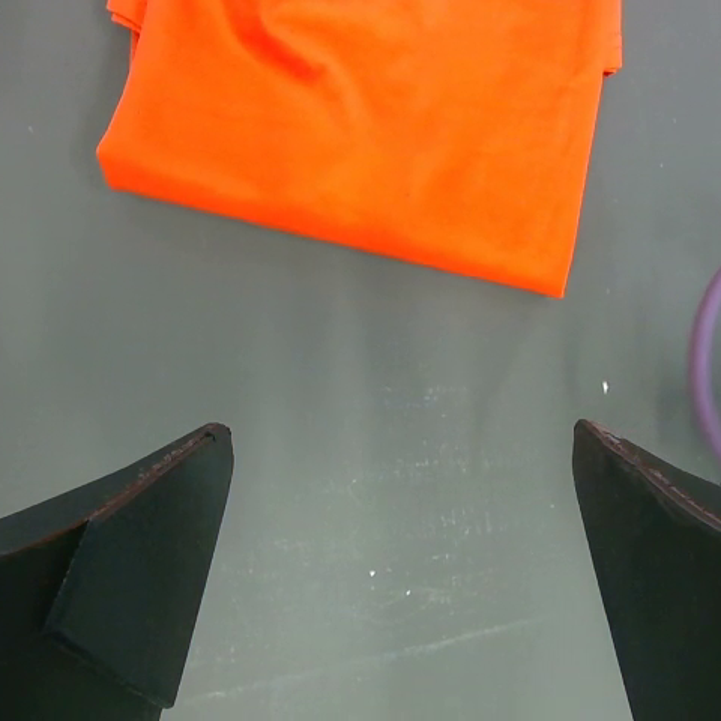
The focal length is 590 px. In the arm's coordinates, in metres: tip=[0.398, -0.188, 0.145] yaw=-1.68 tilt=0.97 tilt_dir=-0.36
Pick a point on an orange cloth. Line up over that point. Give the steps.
Orange cloth: pixel (415, 131)
Going straight down, the gripper lands at: (311, 418)
Error right in the image ≈ 0.037 m
Error up in the image ≈ 0.122 m
Image right, in the arm's axes = (cos(yaw), sin(yaw)) = (cos(-1.68), sin(-1.68)) = (-0.109, -0.994)
Image up, in the arm's axes = (-sin(yaw), cos(yaw)) = (0.994, -0.109)
Move = error right × image right + error up × image up = 0.037 × (-0.109, -0.994) + 0.122 × (0.994, -0.109) = (0.117, -0.050) m
New position = tip + move = (0.398, -0.188) + (0.117, -0.050) = (0.515, -0.238) m
Length of the move = √(0.117² + (-0.050)²) = 0.127 m
Lined up to begin with (within 0.02 m)? 0.127 ≥ 0.02, so no
